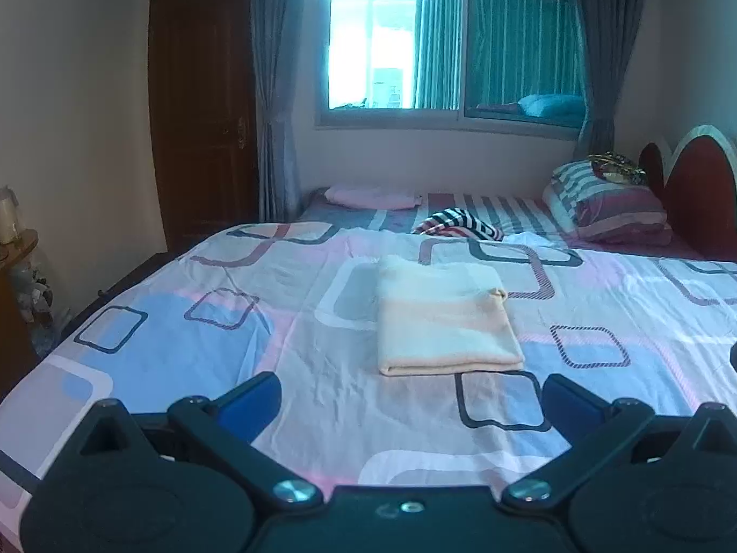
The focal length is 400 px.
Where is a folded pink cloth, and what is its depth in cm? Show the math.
Pixel: (370, 195)
Edges: (324, 195), (421, 200)
Size in pixels = sqrt((421 - 324)**2 + (200 - 195)**2) = 97 px
Actual size ~ 52.4 cm
Depth = focal length * actual size / size in pixels = 400 * 52.4 / 97 = 216.1 cm
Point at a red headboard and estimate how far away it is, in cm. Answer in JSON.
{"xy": [708, 195], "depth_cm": 147.4}
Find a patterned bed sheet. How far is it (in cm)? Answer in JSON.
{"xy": [182, 325], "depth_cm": 51.5}
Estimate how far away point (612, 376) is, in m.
0.479
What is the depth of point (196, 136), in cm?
223.9
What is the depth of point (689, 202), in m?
1.638
